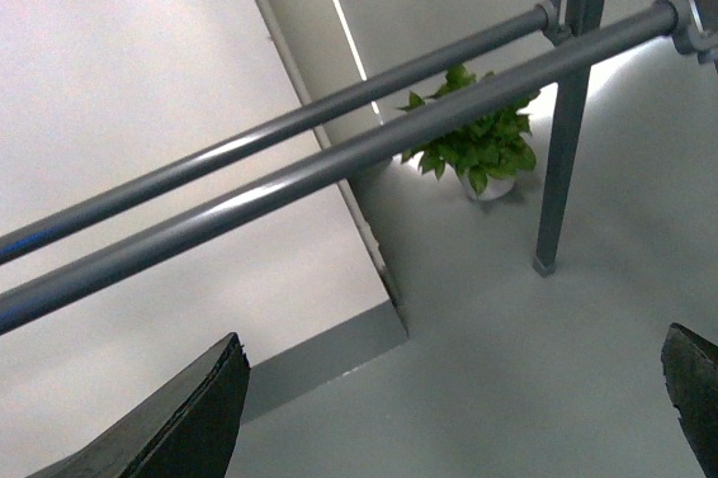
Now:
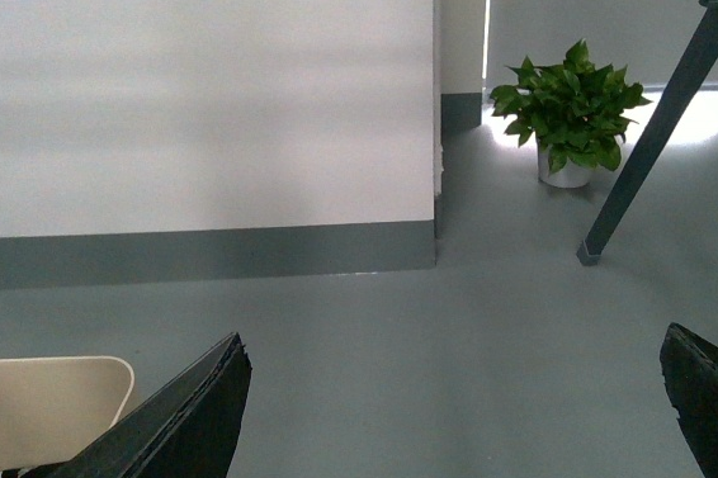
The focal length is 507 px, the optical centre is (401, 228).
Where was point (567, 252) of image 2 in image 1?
[524, 269]
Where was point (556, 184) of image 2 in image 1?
[486, 199]
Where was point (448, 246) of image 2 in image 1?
[413, 308]
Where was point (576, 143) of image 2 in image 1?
[489, 159]
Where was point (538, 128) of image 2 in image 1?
[449, 157]
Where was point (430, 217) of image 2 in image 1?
[385, 297]
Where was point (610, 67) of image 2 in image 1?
[491, 75]
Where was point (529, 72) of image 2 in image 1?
[420, 106]
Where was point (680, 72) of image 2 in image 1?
[562, 102]
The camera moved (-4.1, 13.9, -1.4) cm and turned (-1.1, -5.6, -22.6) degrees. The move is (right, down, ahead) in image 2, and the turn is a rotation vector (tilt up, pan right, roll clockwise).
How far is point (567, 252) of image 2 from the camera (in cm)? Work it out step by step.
In image 1: (524, 269)
Lens distortion: small
Without the rotation = (524, 269) rotated by (1.1, 5.6, 22.6) degrees = (552, 315)
Parallax in y = 315 - 252 = 63 px
Pixels from centre = 315 - 228 = 87 px
Depth = (focal length * move down - pixels from centre * move ahead) / parallax = (507 * 13.9 - 87 * (-1.4)) / 63 = (7047.3 - (-121.8)) / 63 = 7169.1 / 63 = 113.8 cm
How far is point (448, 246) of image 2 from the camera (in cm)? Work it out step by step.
In image 1: (413, 308)
Lens distortion: small
Without the rotation = (413, 308) rotated by (1.1, 5.6, 22.6) degrees = (432, 307)
Parallax in y = 307 - 246 = 61 px
Pixels from centre = 307 - 228 = 79 px
Depth = (focal length * move down - pixels from centre * move ahead) / parallax = (507 * 13.9 - 79 * (-1.4)) / 61 = (7047.3 - (-110.6)) / 61 = 7157.9 / 61 = 117.3 cm
